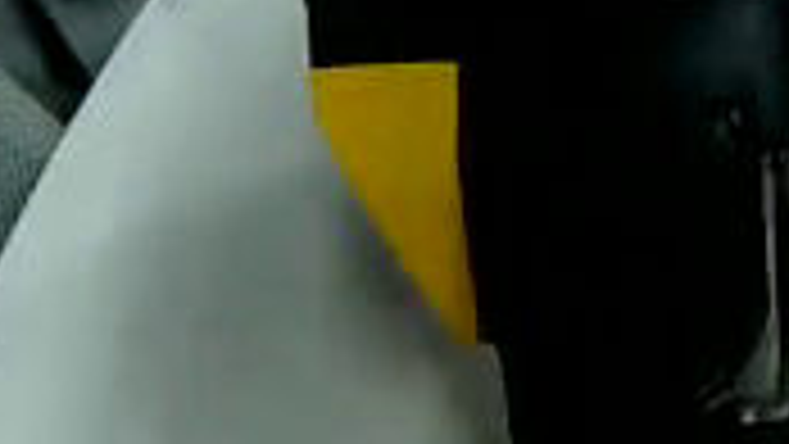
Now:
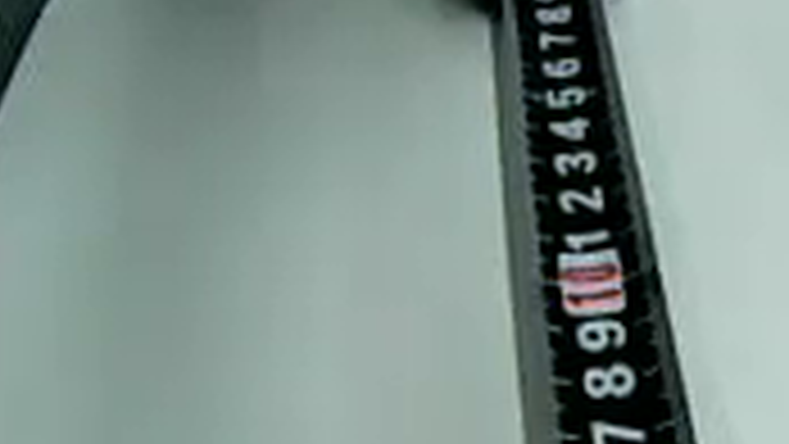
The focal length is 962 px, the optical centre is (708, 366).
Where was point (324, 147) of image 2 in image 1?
out of view
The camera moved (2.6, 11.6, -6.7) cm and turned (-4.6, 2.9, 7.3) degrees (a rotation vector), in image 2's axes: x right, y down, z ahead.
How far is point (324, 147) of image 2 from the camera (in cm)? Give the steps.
Same point in image 1: out of view, so can't triangulate
Estimated depth: about 19.2 cm
